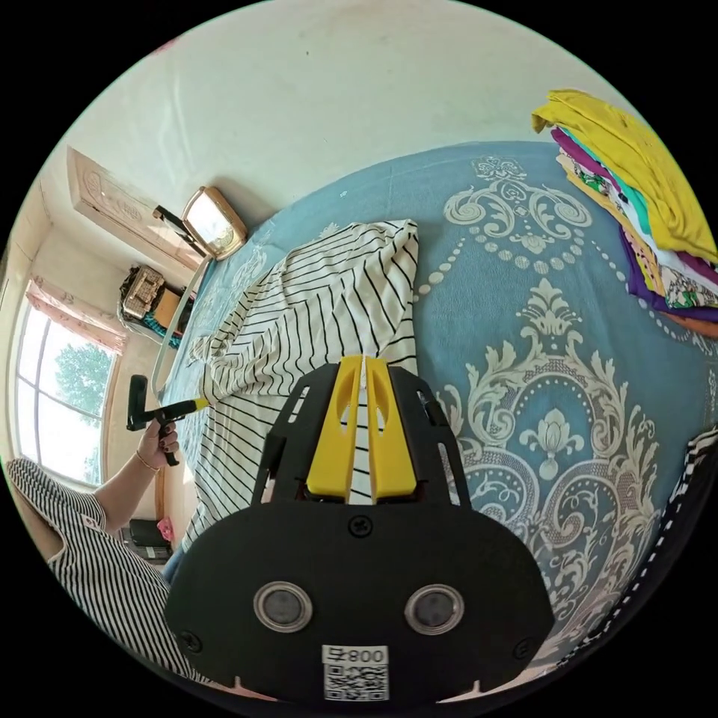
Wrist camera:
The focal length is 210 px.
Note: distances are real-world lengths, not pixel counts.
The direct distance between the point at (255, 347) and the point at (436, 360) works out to 44.1 centimeters.
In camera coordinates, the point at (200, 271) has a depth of 116.9 centimeters.
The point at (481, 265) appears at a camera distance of 28.5 centimeters.
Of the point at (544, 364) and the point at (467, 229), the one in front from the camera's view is the point at (544, 364).
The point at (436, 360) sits 27.9 centimeters from the camera.
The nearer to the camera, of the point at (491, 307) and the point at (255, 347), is the point at (491, 307).
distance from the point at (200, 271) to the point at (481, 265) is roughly 171.4 centimeters
